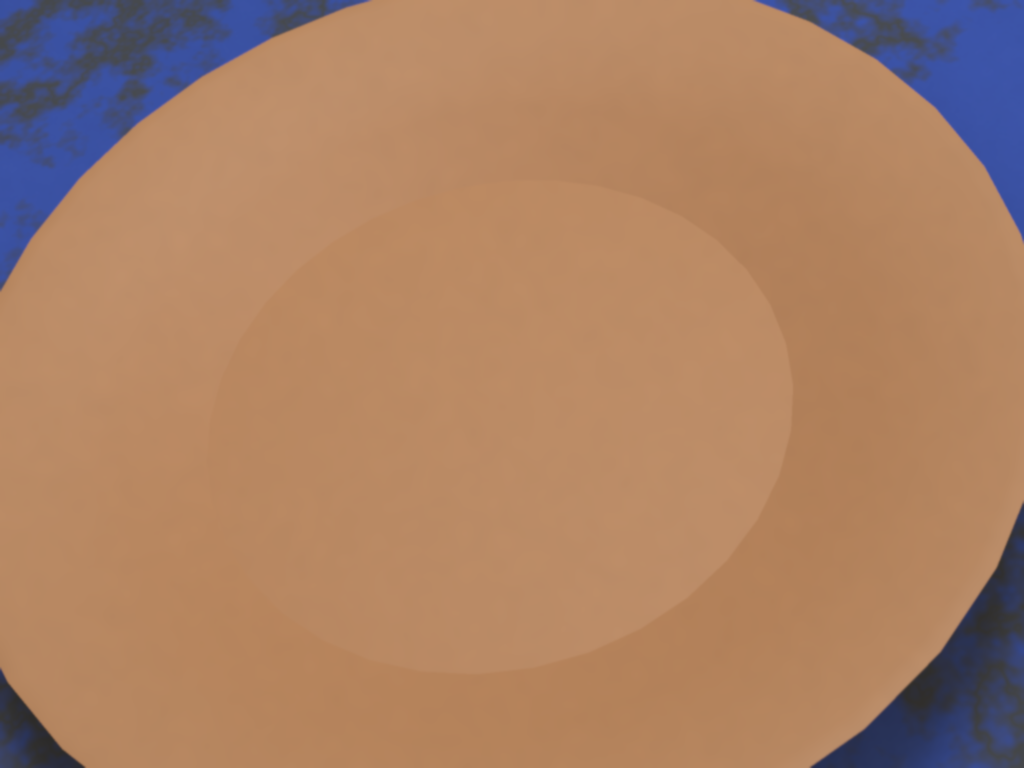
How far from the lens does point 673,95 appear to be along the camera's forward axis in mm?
321

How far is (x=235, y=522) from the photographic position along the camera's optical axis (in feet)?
0.958

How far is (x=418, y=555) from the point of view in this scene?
282 mm

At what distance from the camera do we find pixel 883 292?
28.8cm

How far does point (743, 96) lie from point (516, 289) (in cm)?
5.5

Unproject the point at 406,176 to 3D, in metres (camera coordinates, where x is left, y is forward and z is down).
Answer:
(0.020, 0.329, -0.040)

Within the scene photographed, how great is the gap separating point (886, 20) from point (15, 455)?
18.6 cm

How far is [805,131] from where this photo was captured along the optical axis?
0.308 metres

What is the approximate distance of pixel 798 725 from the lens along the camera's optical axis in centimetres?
23.8

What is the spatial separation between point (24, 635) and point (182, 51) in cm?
15.1

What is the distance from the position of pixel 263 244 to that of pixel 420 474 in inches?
2.41

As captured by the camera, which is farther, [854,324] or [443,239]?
[443,239]

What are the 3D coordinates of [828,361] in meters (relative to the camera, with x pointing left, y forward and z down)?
(-0.053, 0.287, -0.004)

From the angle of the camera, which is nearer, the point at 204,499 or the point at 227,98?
the point at 204,499

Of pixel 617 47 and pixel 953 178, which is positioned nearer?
pixel 953 178

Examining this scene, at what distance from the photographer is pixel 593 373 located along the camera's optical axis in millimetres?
297

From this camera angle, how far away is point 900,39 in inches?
13.25
